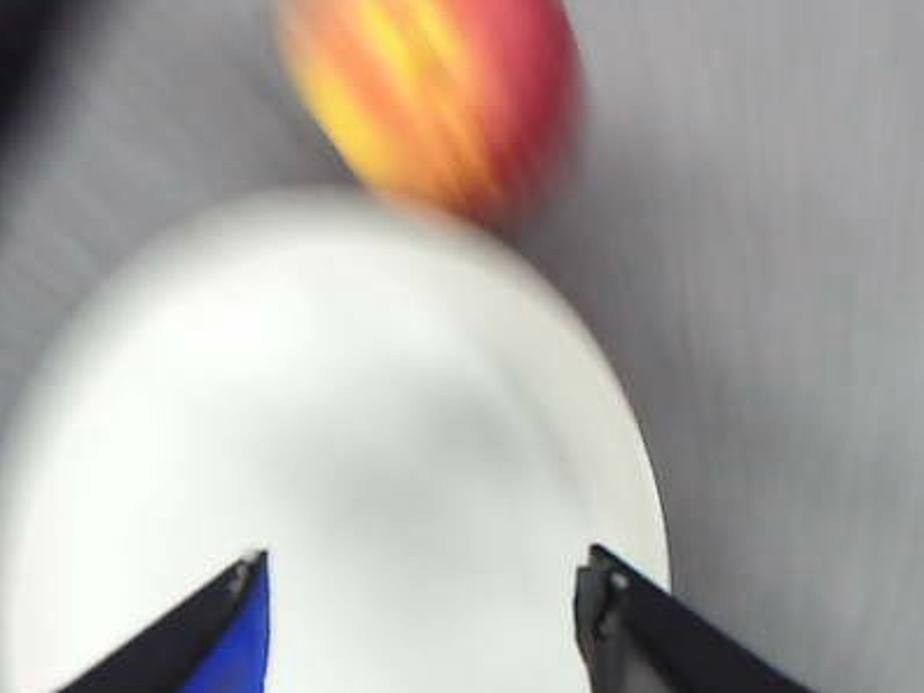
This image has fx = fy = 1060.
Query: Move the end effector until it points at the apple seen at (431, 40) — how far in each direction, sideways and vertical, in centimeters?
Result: That's 0.1 cm to the right and 5.6 cm up.
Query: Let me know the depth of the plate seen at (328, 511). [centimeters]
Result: It's roughly 31.5 cm from the lens.
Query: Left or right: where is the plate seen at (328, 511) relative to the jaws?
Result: Easy: left.
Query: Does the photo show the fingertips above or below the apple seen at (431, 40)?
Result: The fingertips appear below the apple seen at (431, 40) in the photo.
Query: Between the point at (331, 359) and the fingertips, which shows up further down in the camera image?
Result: The fingertips are further down in the camera image.
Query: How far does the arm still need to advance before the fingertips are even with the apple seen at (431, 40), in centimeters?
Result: I'd say 15.3 cm.
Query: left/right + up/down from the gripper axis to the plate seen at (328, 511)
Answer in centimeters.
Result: The alignment correction needed for the plate seen at (328, 511) in the end effector's frame is 2.9 cm to the left and 7.8 cm down.
